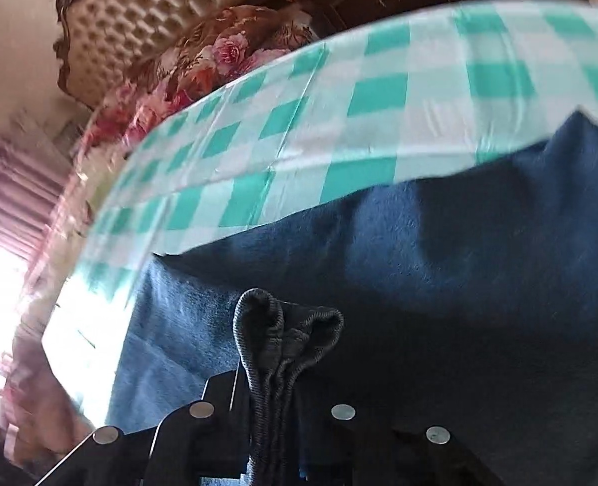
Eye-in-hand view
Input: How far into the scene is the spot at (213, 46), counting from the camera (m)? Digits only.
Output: 0.840
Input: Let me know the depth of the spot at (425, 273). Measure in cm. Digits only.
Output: 15.0
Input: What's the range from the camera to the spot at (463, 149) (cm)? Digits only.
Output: 17.5
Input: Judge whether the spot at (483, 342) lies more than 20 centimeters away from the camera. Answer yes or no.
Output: No
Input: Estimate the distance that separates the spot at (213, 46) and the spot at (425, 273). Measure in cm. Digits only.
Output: 101.7
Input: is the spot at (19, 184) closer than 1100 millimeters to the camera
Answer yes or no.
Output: No
